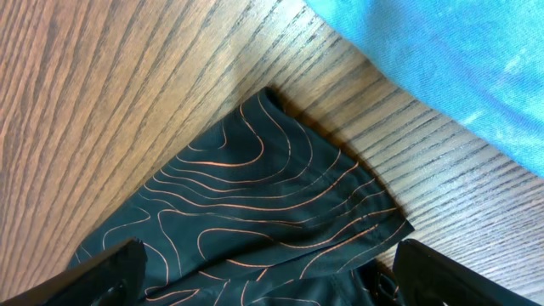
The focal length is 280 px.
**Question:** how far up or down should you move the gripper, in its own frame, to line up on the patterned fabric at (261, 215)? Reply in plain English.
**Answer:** Shift 3 cm down.

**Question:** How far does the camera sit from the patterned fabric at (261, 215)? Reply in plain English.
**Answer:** Its depth is about 17 cm.

